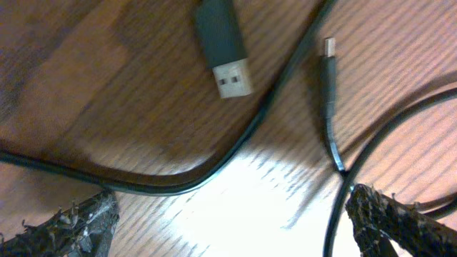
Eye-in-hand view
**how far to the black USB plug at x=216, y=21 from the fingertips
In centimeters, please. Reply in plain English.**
From the end effector fingertips to the black USB plug at x=216, y=21 it is 7.4 centimeters.

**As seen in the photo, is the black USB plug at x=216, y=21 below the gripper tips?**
No.

